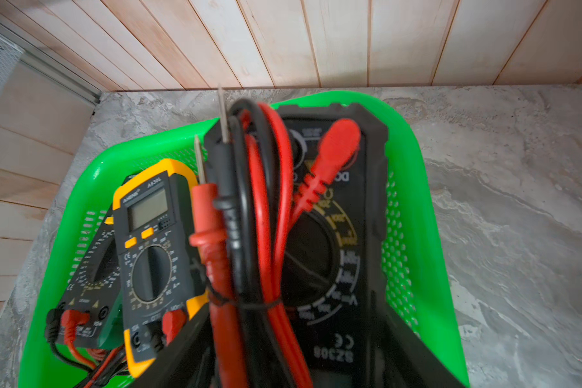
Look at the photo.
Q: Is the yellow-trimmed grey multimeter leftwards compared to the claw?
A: Yes.
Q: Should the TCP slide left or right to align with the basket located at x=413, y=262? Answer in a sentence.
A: To grasp the basket, the jaws have to slide right.
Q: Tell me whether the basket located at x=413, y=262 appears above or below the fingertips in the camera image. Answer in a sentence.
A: The basket located at x=413, y=262 appears above the fingertips in the camera image.
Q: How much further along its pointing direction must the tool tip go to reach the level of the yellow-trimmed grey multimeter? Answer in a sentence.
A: Along where the gripper points, the separation between its tips and the yellow-trimmed grey multimeter is 1.9 inches.
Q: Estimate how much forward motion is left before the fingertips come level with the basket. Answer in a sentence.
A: Projected onto the approach axis, the distance from the fingertips to the basket comes to 1.8 inches.
